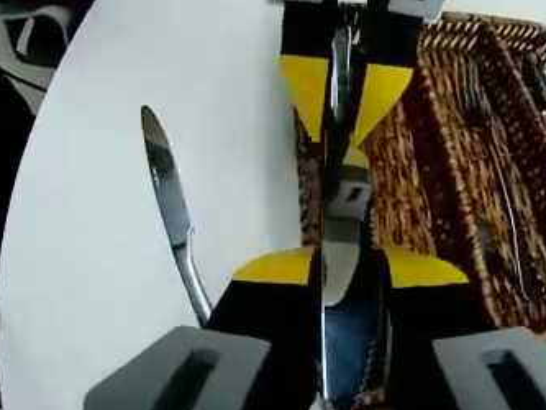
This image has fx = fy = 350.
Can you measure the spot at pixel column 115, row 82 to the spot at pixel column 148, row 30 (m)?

Roughly 0.067 metres.

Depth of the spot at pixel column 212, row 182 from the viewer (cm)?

Roughly 23.1 centimetres.

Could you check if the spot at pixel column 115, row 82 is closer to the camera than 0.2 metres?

No.

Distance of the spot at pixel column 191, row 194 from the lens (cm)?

Roughly 22.8 centimetres.

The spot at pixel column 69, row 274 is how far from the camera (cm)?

Roughly 20.6 centimetres.

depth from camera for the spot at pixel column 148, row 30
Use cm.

Roughly 28.6 centimetres.

